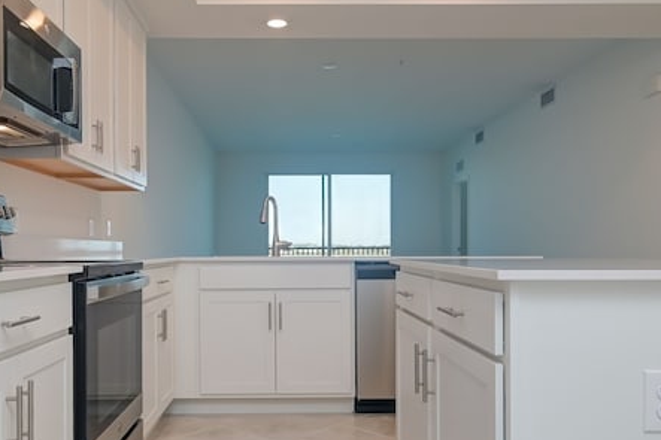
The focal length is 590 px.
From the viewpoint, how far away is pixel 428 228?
396 inches

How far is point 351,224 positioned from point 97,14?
7884 millimetres

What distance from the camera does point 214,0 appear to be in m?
2.95

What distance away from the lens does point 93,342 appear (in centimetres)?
177

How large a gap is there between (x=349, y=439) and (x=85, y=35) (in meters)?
2.28

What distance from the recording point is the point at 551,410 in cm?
130

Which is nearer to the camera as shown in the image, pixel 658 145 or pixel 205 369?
pixel 205 369

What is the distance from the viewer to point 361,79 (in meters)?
5.37

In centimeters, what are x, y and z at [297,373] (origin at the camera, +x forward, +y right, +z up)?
(345, -20, -91)

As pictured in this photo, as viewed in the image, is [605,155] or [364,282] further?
[605,155]

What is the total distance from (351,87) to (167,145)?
1814 mm

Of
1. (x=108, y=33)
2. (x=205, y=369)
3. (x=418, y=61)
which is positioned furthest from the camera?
(x=418, y=61)

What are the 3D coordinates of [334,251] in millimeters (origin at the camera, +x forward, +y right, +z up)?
(10065, 66, -539)

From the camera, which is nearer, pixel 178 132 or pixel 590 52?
pixel 590 52

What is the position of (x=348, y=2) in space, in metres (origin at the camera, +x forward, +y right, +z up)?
(3.00, 0.09, 1.10)

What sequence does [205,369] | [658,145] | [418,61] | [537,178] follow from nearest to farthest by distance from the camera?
[205,369], [658,145], [418,61], [537,178]

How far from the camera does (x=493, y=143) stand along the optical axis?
737 centimetres

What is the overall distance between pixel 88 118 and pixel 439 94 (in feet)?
14.0

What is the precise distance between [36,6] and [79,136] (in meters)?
0.47

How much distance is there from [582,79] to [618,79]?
1.76ft

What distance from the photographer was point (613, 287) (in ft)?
4.33

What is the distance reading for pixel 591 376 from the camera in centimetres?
131

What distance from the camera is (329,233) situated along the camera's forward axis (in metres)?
10.1
